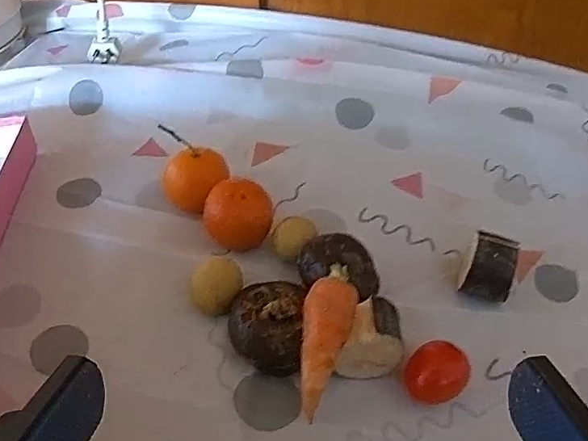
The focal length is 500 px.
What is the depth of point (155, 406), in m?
0.199
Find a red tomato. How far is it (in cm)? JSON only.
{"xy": [438, 371], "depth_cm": 20.4}
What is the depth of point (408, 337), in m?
0.241
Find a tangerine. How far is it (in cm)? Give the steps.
Location: (237, 207)
Opposite edges: (204, 205), (271, 222)
Span in pixels = √((271 − 204)² + (222 − 205)²) = 69 px
Real span ≈ 3.7 cm
Distance from the camera = focal length × real span / span in pixels = 500 × 3.7 / 69 = 26.8 cm
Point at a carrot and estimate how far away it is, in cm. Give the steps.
Location: (331, 298)
Opposite edges: (306, 419), (338, 266)
Span in pixels = √((338 − 306)² + (419 − 266)²) = 156 px
Real span ≈ 6.8 cm
Distance from the camera = focal length × real span / span in pixels = 500 × 6.8 / 156 = 21.8 cm
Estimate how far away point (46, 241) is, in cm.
26.6
